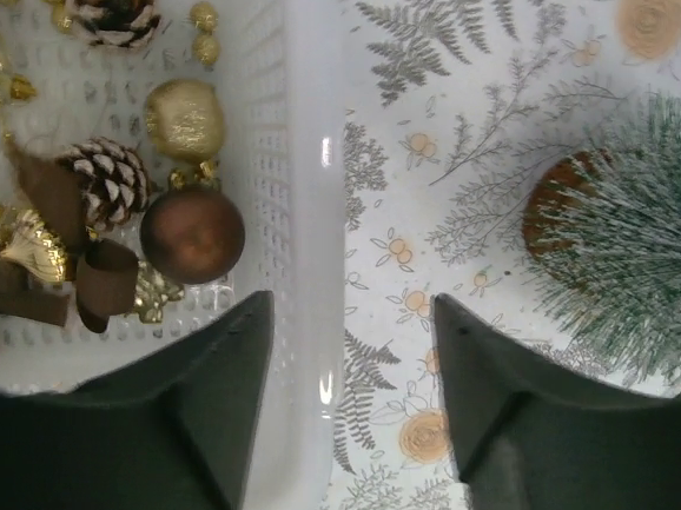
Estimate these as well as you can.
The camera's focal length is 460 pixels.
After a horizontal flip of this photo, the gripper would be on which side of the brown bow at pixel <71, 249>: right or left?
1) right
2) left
2
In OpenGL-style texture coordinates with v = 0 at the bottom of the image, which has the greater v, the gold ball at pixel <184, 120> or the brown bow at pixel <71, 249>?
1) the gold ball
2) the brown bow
1
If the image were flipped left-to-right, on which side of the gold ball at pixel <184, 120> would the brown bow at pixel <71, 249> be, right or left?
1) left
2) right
2
